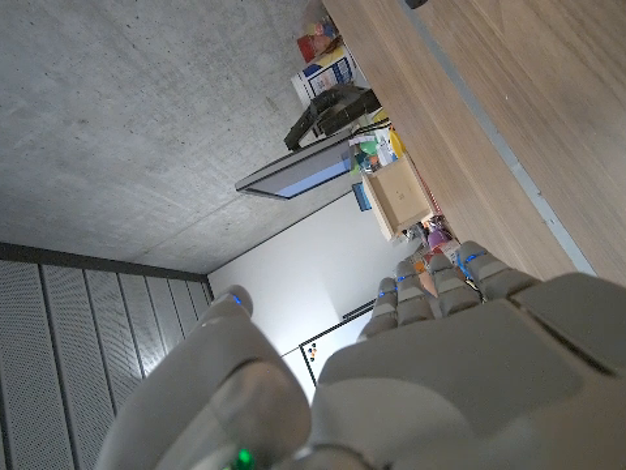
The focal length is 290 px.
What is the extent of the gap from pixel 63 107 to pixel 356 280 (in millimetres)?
1905

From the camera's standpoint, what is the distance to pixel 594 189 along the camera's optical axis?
18.7cm

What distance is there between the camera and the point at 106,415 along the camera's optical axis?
1.390 meters

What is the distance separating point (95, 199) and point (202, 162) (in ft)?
1.594

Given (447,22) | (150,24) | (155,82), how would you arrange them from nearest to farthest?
(447,22) → (150,24) → (155,82)

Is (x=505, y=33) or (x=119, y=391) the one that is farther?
(x=119, y=391)

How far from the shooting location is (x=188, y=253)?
222.7 centimetres

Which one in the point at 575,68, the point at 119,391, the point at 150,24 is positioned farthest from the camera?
the point at 119,391

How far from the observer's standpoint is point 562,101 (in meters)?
0.184

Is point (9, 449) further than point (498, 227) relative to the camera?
Yes

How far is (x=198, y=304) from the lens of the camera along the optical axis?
7.873 ft

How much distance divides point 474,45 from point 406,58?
159mm

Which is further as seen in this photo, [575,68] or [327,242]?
[327,242]

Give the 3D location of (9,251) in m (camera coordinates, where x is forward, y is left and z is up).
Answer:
(1.404, 1.353, -0.072)

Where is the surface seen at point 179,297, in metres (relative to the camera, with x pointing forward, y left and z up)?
(2.241, 0.996, -0.434)

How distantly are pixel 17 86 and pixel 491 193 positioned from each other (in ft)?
4.090

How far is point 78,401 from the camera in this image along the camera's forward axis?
1.328m

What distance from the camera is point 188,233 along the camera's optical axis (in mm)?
1971

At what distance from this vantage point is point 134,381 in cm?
160.1

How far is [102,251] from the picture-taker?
1755 mm

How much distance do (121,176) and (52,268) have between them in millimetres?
625

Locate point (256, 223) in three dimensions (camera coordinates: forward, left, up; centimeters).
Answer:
(227.0, 42.7, 7.3)

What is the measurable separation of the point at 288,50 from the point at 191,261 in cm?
171.4
